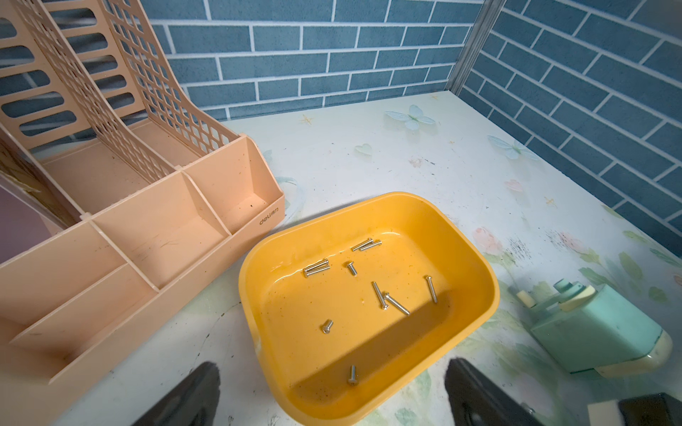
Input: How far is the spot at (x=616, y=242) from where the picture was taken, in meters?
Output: 0.416 meters
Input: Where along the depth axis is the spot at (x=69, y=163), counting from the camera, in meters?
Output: 0.336 meters
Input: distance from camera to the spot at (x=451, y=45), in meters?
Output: 0.625 meters
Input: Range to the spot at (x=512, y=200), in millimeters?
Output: 444 millimeters
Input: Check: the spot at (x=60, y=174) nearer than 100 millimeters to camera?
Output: No
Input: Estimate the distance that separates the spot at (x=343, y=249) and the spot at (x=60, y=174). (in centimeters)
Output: 39.6 centimeters
